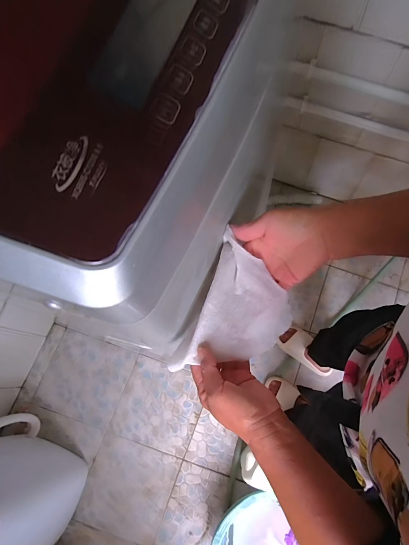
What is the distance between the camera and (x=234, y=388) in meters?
0.27

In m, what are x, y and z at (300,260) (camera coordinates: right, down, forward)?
(0.111, -0.009, 0.314)

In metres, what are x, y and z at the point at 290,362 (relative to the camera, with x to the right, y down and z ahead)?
(0.329, 0.347, 0.992)

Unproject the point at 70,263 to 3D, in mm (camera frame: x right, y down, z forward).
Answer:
(-79, -1, 192)

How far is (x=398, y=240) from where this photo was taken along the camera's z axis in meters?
0.27

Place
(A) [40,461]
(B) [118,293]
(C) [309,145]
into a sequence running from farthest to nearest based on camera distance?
(C) [309,145] > (A) [40,461] > (B) [118,293]

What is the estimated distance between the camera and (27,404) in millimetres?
1078

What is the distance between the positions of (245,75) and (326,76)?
0.22 m

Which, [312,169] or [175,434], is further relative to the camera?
[312,169]

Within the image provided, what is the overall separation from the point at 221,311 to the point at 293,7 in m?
0.81

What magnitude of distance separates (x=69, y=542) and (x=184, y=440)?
19.06 inches

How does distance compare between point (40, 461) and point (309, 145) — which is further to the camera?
point (309, 145)

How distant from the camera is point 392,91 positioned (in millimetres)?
785

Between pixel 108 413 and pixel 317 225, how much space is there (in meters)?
1.05

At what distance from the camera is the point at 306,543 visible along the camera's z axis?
20.2cm

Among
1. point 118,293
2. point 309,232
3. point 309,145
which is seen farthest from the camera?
point 309,145

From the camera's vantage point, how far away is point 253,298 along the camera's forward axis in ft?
1.10

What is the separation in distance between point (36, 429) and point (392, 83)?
58.47 inches

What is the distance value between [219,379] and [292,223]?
0.591 ft

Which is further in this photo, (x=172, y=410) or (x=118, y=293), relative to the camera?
(x=172, y=410)

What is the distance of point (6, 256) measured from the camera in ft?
0.63

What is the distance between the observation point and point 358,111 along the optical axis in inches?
34.39

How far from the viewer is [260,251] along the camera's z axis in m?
0.35
